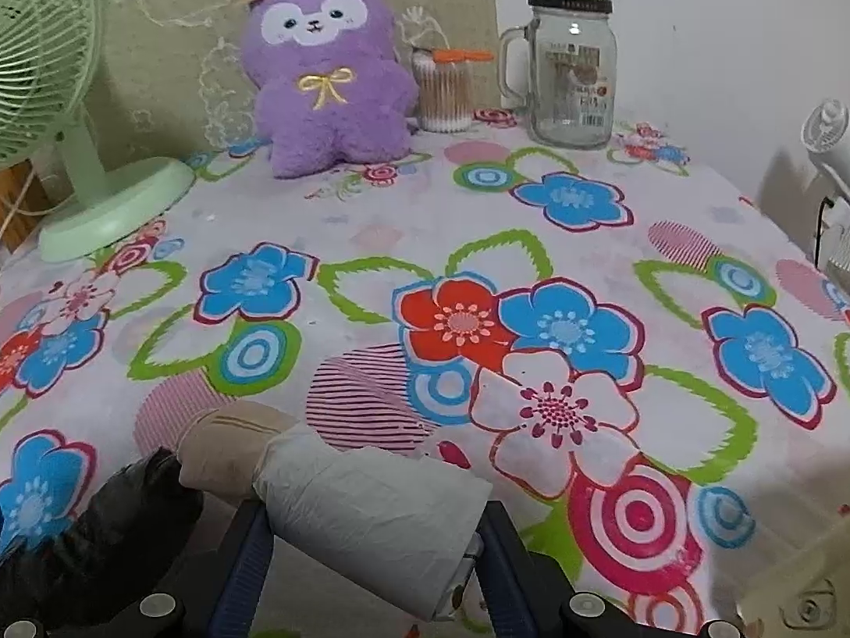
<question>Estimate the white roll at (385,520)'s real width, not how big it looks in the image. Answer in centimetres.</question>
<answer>Approximately 3.2 centimetres.</answer>
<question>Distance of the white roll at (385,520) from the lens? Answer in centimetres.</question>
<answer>Approximately 10.5 centimetres.</answer>
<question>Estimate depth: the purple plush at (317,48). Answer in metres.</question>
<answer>Approximately 0.313 metres.</answer>
